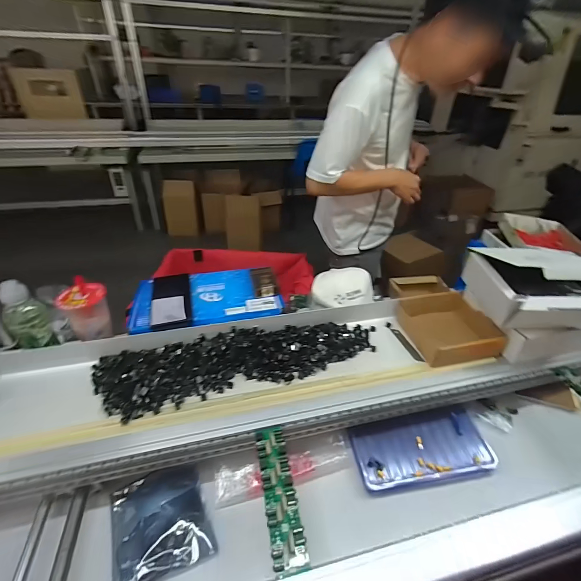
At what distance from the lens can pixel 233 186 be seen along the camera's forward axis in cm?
243.6

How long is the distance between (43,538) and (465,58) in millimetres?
1154

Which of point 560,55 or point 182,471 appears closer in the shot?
point 182,471

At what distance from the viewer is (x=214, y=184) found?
2408 mm

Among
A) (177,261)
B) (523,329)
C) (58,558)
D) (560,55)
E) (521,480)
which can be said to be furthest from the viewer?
(560,55)

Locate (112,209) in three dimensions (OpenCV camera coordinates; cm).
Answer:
(-125.1, -57.1, 225.6)

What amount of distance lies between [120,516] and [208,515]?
0.423ft

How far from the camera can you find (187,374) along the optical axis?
1.853ft

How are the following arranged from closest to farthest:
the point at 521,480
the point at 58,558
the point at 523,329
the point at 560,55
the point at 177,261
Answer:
the point at 58,558 < the point at 523,329 < the point at 521,480 < the point at 177,261 < the point at 560,55

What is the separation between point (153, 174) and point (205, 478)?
2.212m

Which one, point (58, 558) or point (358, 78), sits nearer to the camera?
point (58, 558)

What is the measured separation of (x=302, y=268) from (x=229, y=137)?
70.24 inches

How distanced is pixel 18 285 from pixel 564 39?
2.893m

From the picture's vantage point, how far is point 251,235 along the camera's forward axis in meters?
2.302

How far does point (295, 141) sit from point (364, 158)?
174.5 centimetres

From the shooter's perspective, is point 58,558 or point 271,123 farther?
point 271,123

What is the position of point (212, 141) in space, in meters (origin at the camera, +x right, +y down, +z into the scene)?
(-0.573, -1.100, 2.341)

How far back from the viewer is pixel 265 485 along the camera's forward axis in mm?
457

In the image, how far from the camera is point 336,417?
546 mm

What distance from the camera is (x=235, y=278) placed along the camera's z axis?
735 millimetres

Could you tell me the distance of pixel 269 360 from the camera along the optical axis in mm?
603

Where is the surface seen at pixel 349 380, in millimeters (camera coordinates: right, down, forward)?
(107, 162, 596)

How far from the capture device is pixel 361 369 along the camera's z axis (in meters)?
0.614
